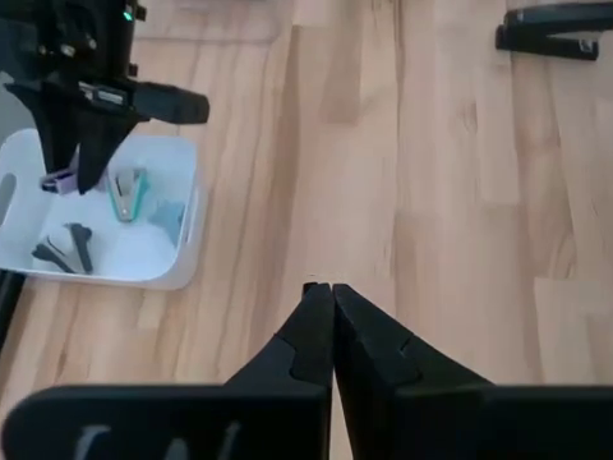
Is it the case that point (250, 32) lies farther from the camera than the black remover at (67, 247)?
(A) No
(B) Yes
(B)
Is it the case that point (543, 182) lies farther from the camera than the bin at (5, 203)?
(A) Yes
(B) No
(A)
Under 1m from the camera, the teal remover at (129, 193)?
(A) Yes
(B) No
(A)
